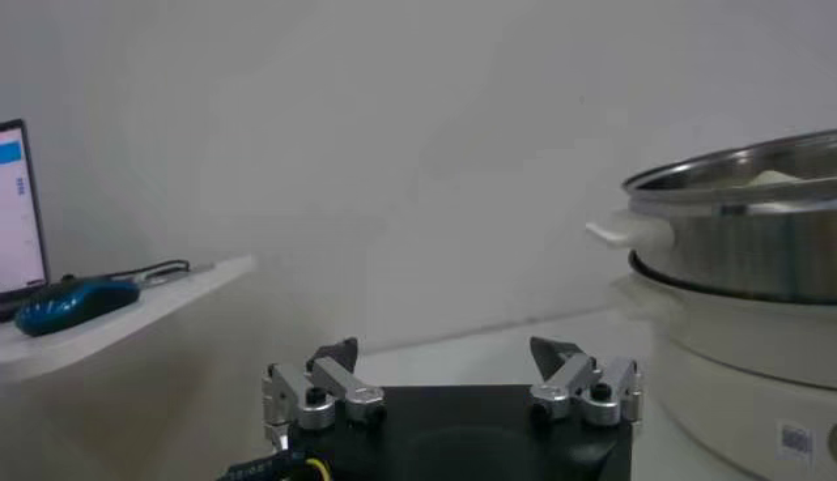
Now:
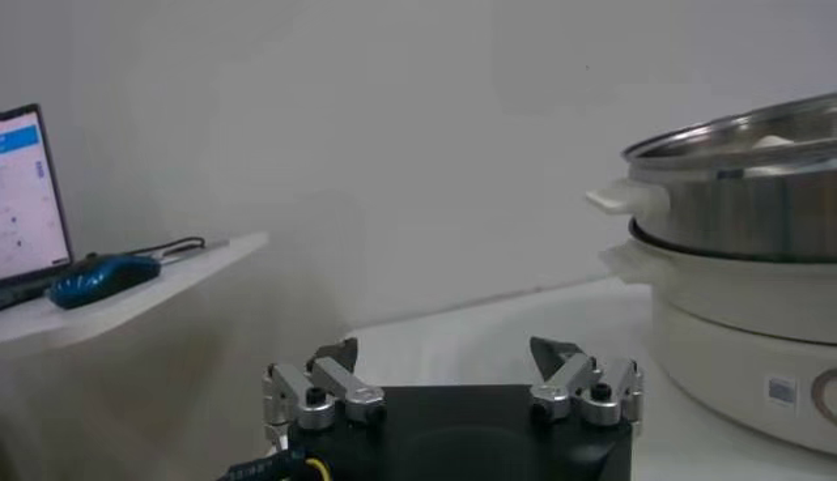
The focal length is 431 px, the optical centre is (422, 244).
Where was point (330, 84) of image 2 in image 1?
[325, 108]
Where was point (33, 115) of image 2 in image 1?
[17, 131]
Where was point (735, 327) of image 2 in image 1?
[742, 368]
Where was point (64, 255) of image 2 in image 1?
[40, 276]
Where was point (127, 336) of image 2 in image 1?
[104, 361]
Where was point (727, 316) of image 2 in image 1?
[734, 357]
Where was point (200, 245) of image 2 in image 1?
[184, 268]
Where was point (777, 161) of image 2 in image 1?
[782, 198]
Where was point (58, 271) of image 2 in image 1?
[31, 293]
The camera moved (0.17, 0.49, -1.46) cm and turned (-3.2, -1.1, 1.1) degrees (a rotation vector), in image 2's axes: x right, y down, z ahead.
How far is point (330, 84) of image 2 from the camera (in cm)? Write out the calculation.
In image 1: (325, 108)
Lens distortion: small
With the camera's turn undone = (325, 108) rotated by (3.2, 1.1, -1.1) degrees = (329, 84)
Parallax in x = 329 − 330 = -1 px, too small to triangulate
Depth ≈ 66.6 cm
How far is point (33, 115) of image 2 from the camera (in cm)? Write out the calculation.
In image 1: (17, 131)
Lens distortion: small
With the camera's turn undone = (17, 131) rotated by (3.2, 1.1, -1.1) degrees = (24, 115)
Parallax in x = 24 − 33 = -9 px, too small to triangulate
Depth ≈ 61.8 cm
